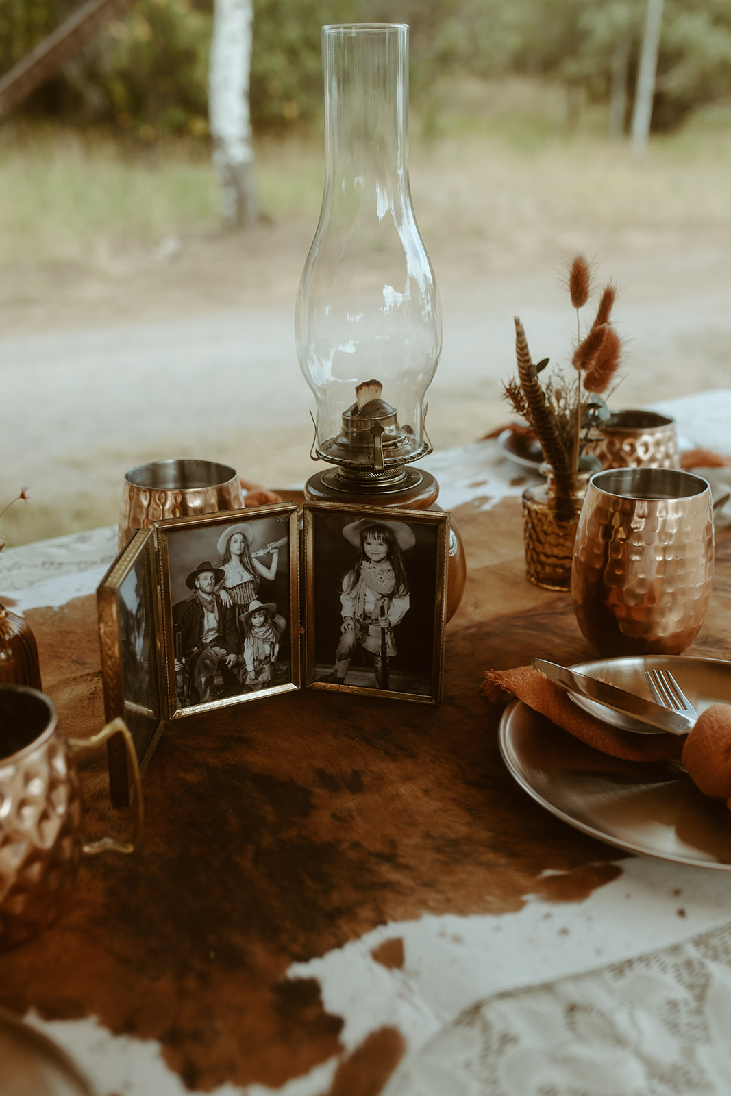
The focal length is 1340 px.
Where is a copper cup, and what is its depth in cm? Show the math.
Location: (643, 560)
Edge pixels: (632, 652), (652, 468)
Size in pixels = sqrt((652 - 632)^2 + (652 - 468)^2) = 185 px
True size ≈ 11.0 cm
Distance = focal length * true size / size in pixels = 1340 * 11.0 / 185 = 79.7 cm
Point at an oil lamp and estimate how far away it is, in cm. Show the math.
Location: (370, 290)
Edge pixels: (357, 23), (449, 615)
Size in pixels = sqrt((449 - 357)^2 + (615 - 23)^2) = 599 px
True size ≈ 38.4 cm
Distance = focal length * true size / size in pixels = 1340 * 38.4 / 599 = 85.9 cm
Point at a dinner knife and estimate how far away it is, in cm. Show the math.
Location: (616, 699)
Edge pixels: (533, 663), (690, 729)
Size in pixels = sqrt((690 - 533)^2 + (729 - 663)^2) = 170 px
True size ≈ 9.3 cm
Distance = focal length * true size / size in pixels = 1340 * 9.3 / 170 = 73.3 cm
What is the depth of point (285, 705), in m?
0.78
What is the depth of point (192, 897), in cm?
63.3
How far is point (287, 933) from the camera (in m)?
0.62
